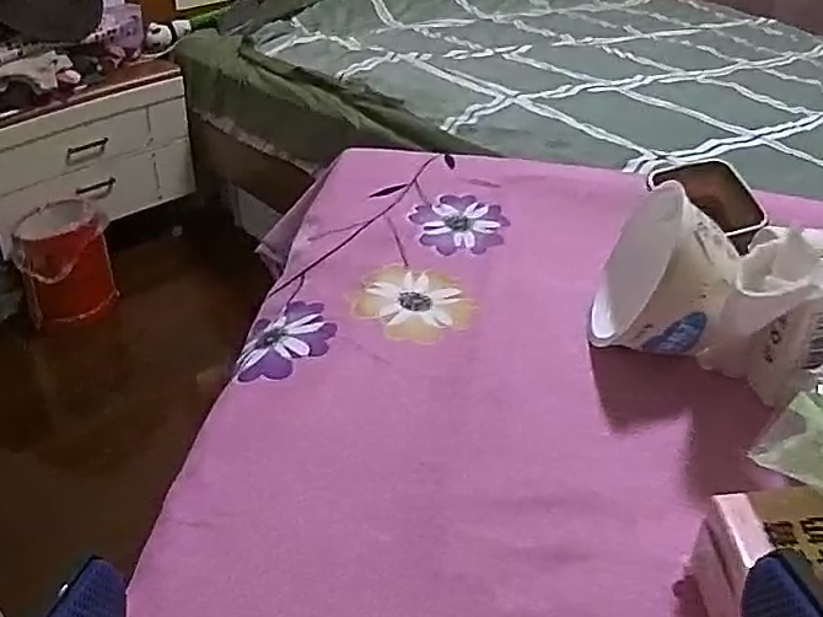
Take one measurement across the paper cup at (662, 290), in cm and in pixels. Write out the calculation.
True span ≈ 7.4 cm
Edges: (633, 348), (701, 213)
Apparent span = √((701 − 633)² + (348 − 213)²) = 151 px
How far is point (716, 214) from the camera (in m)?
0.499
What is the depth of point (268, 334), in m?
0.404
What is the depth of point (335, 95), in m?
1.464
